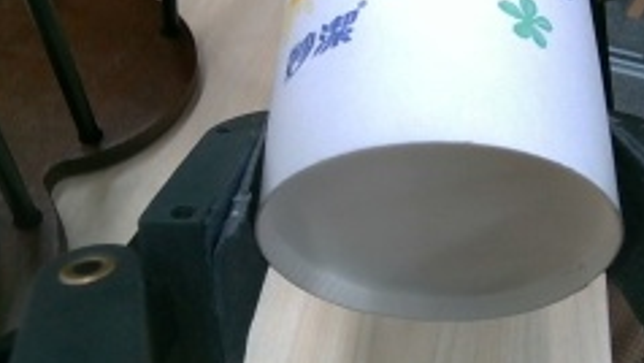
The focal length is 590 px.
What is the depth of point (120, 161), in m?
0.22
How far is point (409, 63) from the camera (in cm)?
6.7
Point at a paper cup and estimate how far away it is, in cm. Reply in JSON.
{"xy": [442, 204], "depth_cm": 7.2}
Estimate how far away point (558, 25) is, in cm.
7.6
